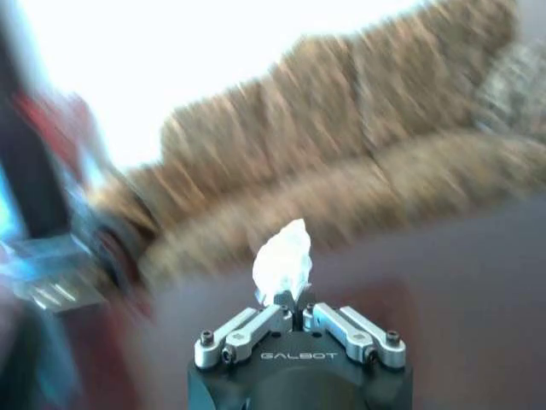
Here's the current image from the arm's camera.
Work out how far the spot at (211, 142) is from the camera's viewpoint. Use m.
1.710

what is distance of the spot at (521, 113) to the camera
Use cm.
106.7

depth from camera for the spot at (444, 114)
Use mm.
1401

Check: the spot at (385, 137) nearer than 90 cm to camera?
No

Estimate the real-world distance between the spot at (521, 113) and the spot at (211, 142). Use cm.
149.7

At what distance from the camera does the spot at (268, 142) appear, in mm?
1656

